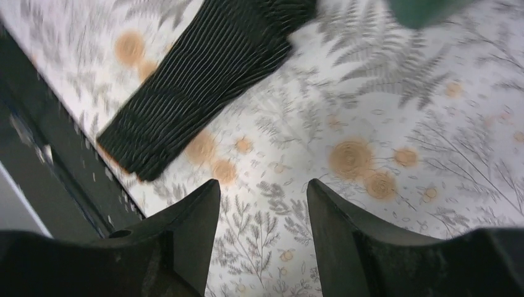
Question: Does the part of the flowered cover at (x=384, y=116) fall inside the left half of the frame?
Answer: no

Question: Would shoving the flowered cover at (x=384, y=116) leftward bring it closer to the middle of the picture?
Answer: yes

